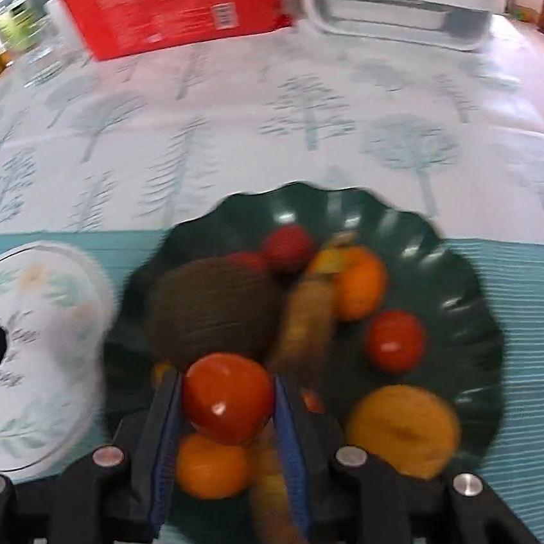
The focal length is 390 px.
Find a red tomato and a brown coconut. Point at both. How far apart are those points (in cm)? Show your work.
Red tomato: pixel (226, 399), depth ≈ 10.6 cm
Brown coconut: pixel (210, 309), depth ≈ 17.9 cm
Gap in the image plane ≈ 2.1 cm
Depth gap = 17.9 - 10.6 = 7.3 cm
Total distance = √(gap in the image plane² + depth gap²) = √(2.1² + 7.3²) = 7.6 cm
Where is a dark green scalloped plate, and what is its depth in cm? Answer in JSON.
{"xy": [436, 274], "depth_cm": 22.3}
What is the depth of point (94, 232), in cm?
31.7
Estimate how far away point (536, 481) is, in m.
0.159
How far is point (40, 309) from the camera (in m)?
0.287
